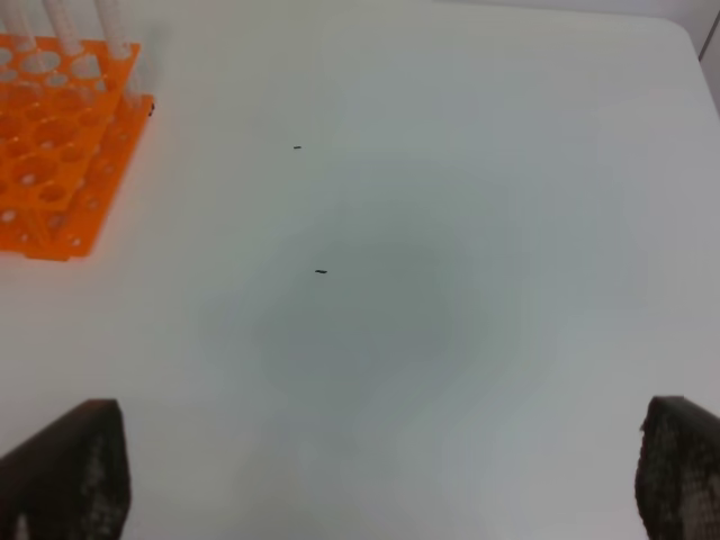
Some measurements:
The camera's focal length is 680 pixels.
The rack at column 55, row 159 is at a depth of 418 millimetres.
In this image, the depth of the surface at column 642, row 276 is roughly 430 millimetres.
Comparing the surface at column 595, row 426 with the surface at column 640, row 120, the nearer to the camera is the surface at column 595, row 426.
The estimated depth of the surface at column 480, row 456 from the camera is 355 millimetres.
The surface at column 133, row 519 has a depth from the camera of 336 millimetres.
Along the camera's viewing axis, the surface at column 269, row 511 is 338 millimetres out.
The distance between the lens and the surface at column 398, row 233 is 458 millimetres.
